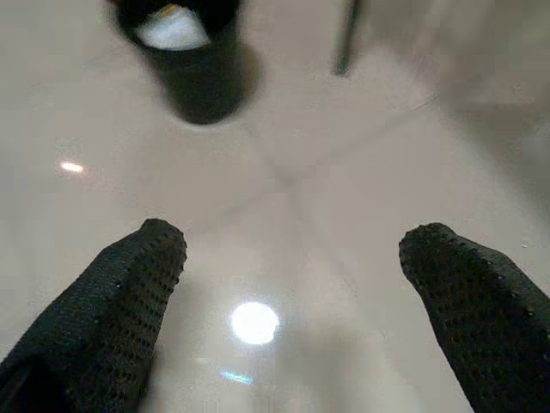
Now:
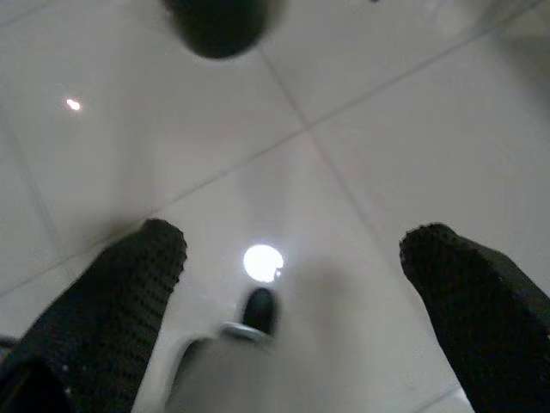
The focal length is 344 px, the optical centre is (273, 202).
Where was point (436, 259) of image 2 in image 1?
on the gripper
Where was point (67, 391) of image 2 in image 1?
on the gripper
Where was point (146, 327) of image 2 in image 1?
on the gripper
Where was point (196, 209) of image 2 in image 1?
hidden
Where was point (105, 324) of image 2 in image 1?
on the gripper
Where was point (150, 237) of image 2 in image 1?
on the gripper
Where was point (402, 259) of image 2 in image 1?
on the gripper
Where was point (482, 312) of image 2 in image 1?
on the gripper
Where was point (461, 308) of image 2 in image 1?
on the gripper
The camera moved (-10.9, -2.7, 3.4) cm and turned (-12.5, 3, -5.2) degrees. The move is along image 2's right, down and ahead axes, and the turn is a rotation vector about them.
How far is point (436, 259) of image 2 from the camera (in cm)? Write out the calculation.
Same point in image 1: it moves with the camera, so can't triangulate
Depth by eye: about 8.5 cm
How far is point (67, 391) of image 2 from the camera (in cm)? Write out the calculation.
Same point in image 1: it moves with the camera, so can't triangulate
Depth by eye: about 5.5 cm
